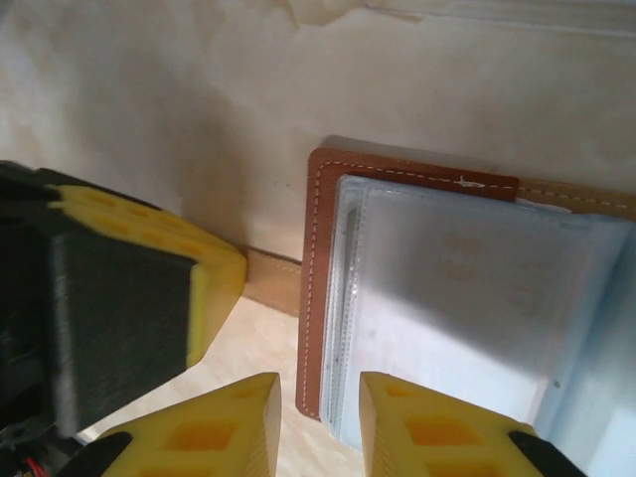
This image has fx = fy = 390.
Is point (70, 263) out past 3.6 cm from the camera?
Yes.
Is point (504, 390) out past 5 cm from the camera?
Yes.
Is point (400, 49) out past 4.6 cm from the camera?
Yes.
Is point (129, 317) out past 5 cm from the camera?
Yes.
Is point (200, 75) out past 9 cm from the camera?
Yes.
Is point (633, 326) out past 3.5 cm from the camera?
Yes.
